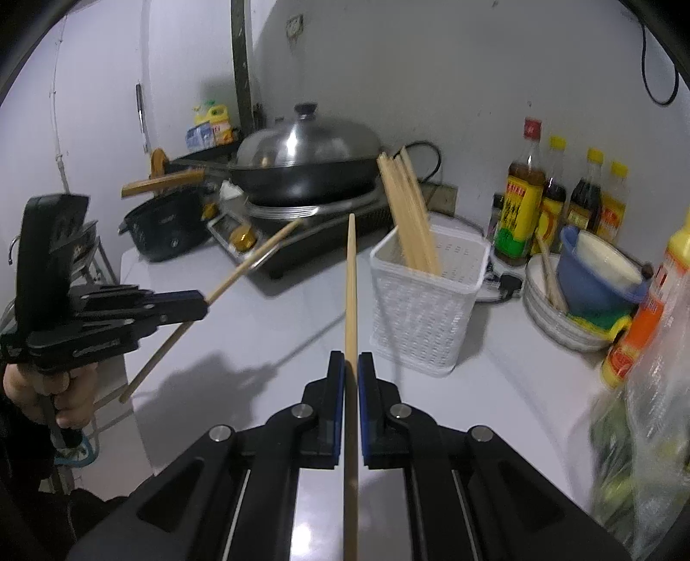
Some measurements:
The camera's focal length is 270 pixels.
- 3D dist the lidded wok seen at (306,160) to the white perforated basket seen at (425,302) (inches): 11.4
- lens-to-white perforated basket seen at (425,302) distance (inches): 8.6
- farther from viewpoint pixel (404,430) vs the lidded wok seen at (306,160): lidded wok seen at (306,160)
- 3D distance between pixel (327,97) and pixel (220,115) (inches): 19.8
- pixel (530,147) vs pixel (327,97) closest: pixel (530,147)
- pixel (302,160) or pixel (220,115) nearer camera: pixel (302,160)
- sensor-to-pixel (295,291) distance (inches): 15.4
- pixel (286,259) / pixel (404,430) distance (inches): 13.7
